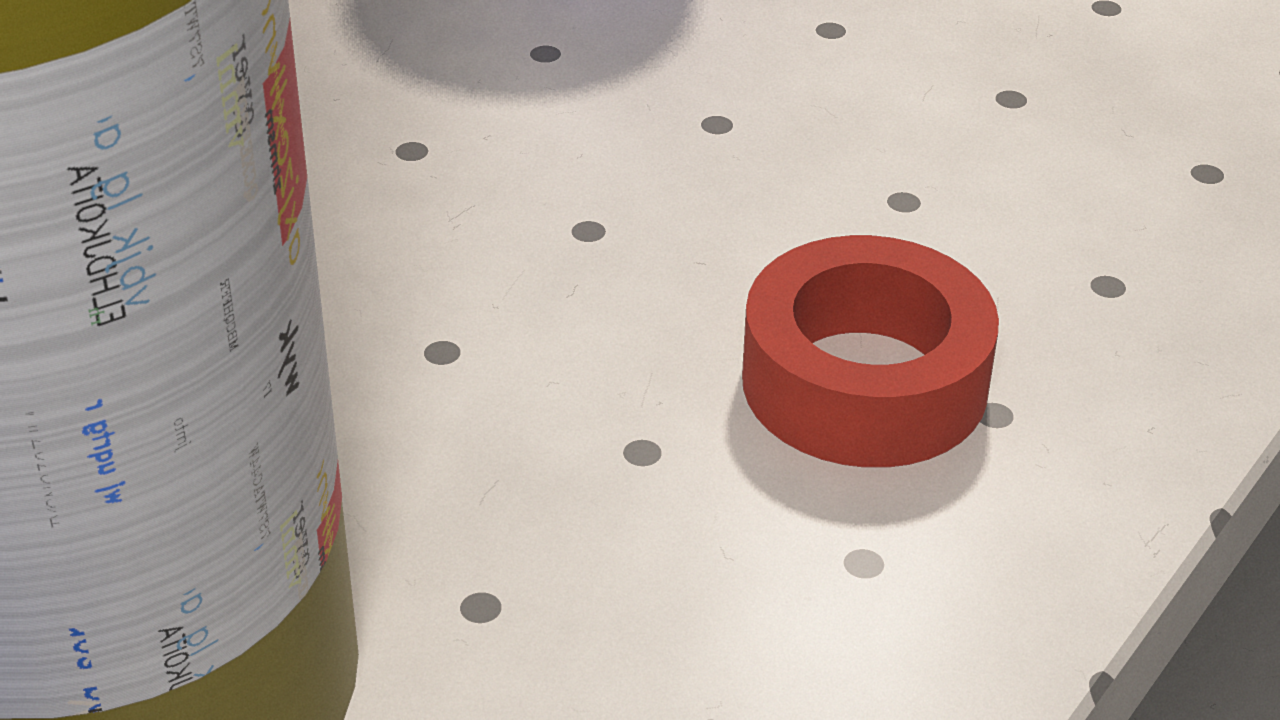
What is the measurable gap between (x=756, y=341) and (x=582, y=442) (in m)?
0.040

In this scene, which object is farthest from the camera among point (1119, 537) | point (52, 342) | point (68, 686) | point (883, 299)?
point (883, 299)

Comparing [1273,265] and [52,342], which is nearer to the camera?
[52,342]

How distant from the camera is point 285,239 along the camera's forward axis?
1.033ft

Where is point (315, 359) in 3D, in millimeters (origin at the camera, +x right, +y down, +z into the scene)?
(-50, 0, 338)

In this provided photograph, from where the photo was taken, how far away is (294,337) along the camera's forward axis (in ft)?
1.069

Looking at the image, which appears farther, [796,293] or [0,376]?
[796,293]

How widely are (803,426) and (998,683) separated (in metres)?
0.068

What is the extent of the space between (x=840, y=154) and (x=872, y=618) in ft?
0.480

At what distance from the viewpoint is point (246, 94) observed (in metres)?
0.292

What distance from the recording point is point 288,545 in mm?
343

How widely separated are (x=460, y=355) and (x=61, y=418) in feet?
0.551

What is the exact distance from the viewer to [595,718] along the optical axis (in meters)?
0.387

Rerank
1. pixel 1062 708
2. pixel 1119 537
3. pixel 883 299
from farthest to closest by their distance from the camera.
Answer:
pixel 883 299, pixel 1119 537, pixel 1062 708

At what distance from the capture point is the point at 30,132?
268 millimetres

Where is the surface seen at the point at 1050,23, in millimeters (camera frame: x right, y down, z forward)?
(105, -86, 560)

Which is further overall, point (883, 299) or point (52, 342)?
point (883, 299)

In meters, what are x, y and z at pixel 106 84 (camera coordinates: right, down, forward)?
(-0.066, -0.034, 0.270)

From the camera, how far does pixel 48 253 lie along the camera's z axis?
280 millimetres

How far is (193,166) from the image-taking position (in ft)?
0.942

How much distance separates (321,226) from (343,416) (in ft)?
0.210

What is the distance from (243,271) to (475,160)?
0.690 ft

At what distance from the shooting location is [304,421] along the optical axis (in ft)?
1.106
